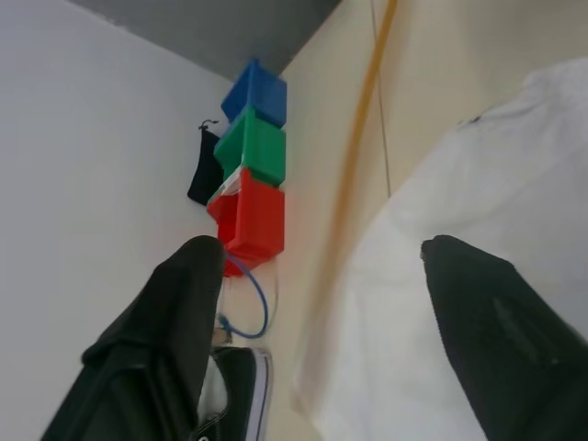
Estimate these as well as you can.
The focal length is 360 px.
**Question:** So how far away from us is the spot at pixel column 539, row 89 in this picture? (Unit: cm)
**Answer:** Approximately 24.4 cm.

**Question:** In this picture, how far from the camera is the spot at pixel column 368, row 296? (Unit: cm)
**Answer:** Approximately 32.1 cm.

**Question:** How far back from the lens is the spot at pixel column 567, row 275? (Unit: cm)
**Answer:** Approximately 19.8 cm.

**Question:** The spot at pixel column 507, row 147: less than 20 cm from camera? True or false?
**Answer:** False.

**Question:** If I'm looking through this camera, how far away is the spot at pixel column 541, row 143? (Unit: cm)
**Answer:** Approximately 23.1 cm.

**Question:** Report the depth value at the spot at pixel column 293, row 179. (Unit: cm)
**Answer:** Approximately 55.6 cm.

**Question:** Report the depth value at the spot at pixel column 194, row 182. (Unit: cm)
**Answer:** Approximately 68.6 cm.

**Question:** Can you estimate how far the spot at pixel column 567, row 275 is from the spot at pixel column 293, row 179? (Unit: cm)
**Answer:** Approximately 40.1 cm.

